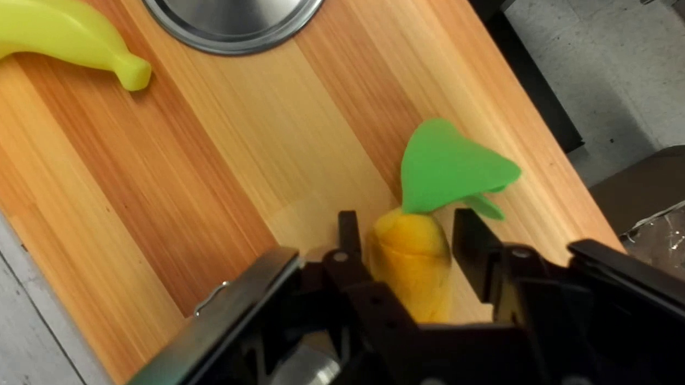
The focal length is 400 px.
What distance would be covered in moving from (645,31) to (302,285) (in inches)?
35.80

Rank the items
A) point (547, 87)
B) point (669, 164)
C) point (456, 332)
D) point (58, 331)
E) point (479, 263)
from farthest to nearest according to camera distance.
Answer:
point (547, 87)
point (669, 164)
point (58, 331)
point (479, 263)
point (456, 332)

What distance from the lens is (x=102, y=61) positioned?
18.8 cm

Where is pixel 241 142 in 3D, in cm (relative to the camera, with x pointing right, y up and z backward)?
(-5.1, 2.6, -20.5)

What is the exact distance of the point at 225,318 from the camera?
0.314 ft

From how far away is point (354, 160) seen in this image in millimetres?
203

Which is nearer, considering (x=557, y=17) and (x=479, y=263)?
(x=479, y=263)

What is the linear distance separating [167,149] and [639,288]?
0.200 metres

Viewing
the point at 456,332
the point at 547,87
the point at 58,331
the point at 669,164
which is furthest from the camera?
the point at 547,87

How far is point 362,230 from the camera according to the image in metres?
0.202

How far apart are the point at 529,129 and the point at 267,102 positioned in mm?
132

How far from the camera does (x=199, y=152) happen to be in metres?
0.205

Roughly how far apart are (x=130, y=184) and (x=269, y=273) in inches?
5.03

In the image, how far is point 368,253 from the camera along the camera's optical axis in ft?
0.564

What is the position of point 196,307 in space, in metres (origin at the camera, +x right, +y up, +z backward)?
(-0.071, -0.056, -0.197)

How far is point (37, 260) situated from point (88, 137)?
0.219 feet

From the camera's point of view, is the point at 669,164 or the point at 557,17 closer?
the point at 669,164

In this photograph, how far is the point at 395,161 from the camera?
20.1 cm

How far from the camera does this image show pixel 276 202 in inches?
8.07

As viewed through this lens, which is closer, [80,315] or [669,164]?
[80,315]

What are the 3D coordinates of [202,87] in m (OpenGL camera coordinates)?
(-0.071, 0.053, -0.204)

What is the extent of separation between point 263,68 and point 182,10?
50mm

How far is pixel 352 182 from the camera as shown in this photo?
0.203 metres
